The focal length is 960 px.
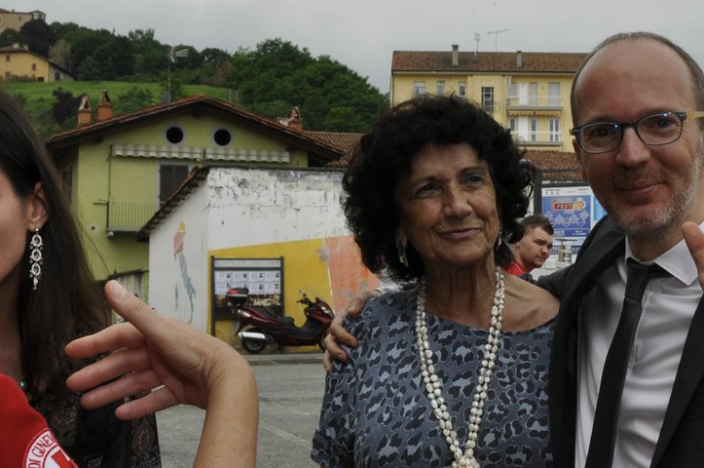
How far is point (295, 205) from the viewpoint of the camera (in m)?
28.0

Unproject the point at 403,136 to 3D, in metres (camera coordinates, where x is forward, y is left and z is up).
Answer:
(2.62, -0.14, 0.26)

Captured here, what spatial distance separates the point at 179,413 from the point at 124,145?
26.1 meters

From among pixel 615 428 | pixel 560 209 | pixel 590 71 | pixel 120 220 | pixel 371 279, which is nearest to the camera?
pixel 615 428

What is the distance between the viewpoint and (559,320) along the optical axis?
2.28 metres

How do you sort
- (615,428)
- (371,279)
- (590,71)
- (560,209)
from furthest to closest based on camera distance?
(371,279), (560,209), (590,71), (615,428)

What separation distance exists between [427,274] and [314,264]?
81.6 feet

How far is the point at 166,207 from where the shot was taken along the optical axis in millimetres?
31516

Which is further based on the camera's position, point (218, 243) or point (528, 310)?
point (218, 243)

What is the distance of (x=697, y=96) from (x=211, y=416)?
56.8 inches

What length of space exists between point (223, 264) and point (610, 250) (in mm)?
25507

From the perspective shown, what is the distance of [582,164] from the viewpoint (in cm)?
225

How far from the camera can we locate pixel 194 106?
123 feet

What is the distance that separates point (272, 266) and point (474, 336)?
994 inches

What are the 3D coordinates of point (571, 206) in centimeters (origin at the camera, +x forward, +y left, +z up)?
(1874, -435, 56)

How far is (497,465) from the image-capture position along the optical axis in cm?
221

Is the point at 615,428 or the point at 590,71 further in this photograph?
the point at 590,71

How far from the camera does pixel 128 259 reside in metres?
38.4

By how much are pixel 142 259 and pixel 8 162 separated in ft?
123

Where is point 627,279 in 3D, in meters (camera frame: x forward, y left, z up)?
(2.17, -0.64, -0.10)

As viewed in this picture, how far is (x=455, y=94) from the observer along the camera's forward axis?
2846 mm

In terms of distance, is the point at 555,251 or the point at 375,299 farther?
the point at 555,251

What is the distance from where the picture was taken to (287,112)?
223 feet
